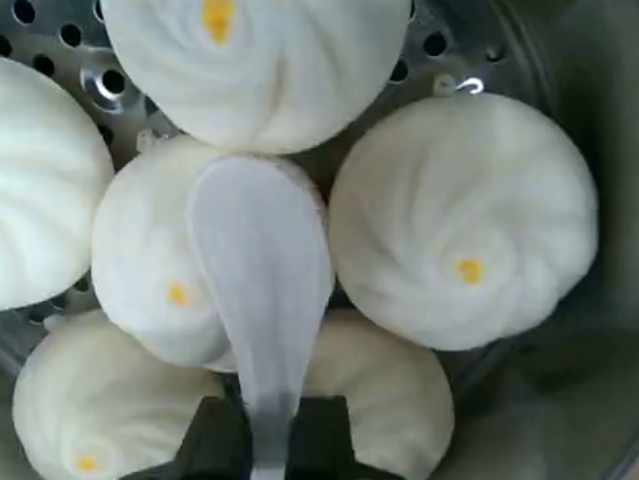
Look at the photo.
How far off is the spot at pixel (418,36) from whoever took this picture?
Looks like 16.5 centimetres.

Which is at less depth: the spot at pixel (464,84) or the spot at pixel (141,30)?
the spot at pixel (141,30)

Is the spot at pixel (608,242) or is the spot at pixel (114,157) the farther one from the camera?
It would be the spot at pixel (114,157).

